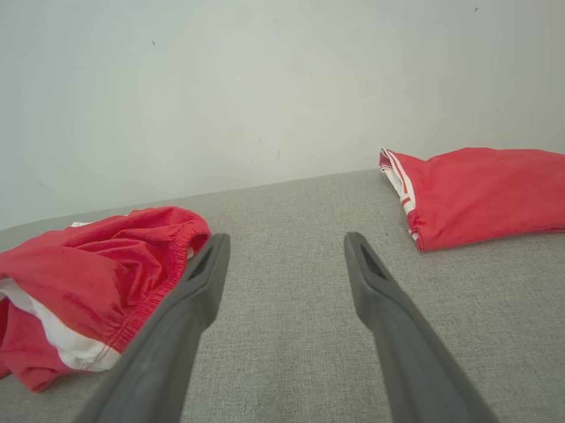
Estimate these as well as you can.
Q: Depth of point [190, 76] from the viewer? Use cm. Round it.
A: That's 54 centimeters.
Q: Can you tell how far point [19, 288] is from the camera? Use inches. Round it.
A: Estimated at 8 inches.
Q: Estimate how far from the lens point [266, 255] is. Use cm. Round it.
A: 28 centimeters, roughly.
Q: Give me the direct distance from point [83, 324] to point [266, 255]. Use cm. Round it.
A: I'd say 15 centimeters.
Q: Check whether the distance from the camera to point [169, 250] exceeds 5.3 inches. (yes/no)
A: Yes.
